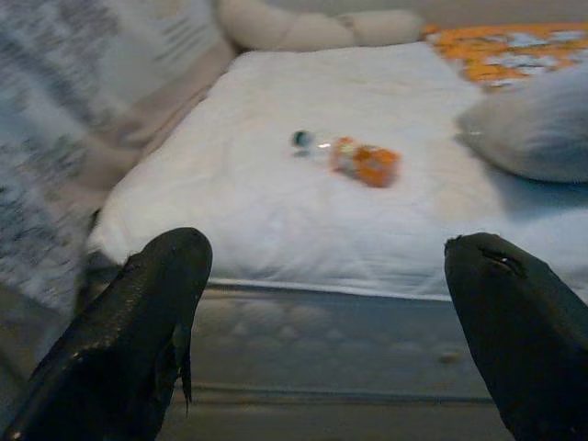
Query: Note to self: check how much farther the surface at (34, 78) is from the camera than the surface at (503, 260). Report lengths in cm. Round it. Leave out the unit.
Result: 41
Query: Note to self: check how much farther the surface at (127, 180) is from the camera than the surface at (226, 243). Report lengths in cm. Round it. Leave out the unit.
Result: 13
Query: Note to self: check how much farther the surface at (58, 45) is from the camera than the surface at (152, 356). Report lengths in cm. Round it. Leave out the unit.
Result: 47
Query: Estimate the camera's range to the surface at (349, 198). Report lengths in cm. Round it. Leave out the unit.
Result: 54
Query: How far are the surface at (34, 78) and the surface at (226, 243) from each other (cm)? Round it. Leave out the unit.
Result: 33
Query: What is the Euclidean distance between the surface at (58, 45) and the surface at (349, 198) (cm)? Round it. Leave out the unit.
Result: 47
